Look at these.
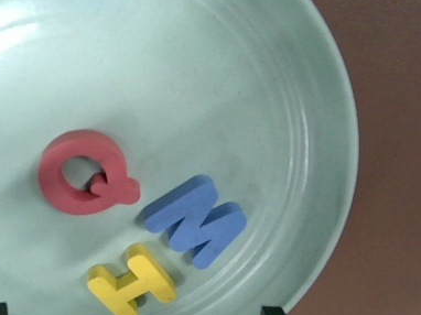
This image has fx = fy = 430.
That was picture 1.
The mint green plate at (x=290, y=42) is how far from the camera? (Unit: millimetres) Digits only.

142

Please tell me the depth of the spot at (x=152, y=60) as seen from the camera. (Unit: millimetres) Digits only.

150

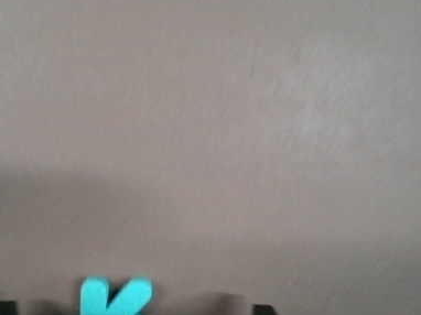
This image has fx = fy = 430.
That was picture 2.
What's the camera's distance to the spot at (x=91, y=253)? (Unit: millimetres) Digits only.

155

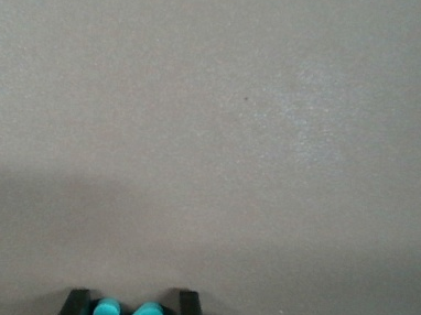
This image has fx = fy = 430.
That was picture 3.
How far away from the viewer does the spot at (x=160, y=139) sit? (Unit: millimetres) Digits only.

156

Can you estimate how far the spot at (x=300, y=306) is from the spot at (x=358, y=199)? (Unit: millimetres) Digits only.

46

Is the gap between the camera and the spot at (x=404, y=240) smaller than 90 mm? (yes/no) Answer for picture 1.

No.

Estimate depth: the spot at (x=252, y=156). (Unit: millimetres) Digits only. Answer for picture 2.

163

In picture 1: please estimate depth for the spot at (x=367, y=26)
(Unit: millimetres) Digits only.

164

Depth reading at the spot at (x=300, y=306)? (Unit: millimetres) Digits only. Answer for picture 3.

164

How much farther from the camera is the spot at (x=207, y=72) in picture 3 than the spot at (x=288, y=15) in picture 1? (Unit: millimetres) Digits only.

26

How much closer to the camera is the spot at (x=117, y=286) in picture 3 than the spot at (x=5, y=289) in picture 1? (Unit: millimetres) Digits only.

25

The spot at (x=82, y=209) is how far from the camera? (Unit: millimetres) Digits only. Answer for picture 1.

160

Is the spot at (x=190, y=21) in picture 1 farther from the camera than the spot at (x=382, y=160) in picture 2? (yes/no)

No.

